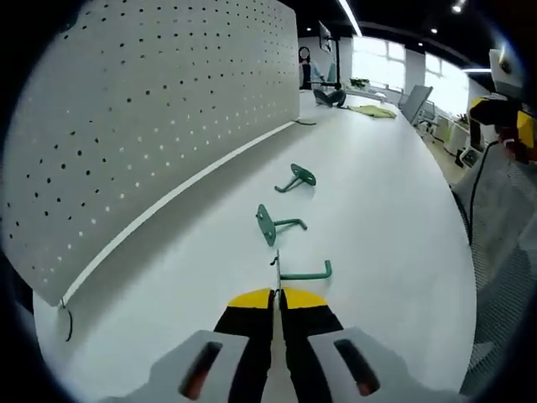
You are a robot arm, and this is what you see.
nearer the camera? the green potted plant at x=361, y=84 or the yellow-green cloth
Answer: yellow-green cloth
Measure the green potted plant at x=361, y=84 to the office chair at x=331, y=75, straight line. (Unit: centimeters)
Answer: 204.2
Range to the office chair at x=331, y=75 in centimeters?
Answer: 157.9
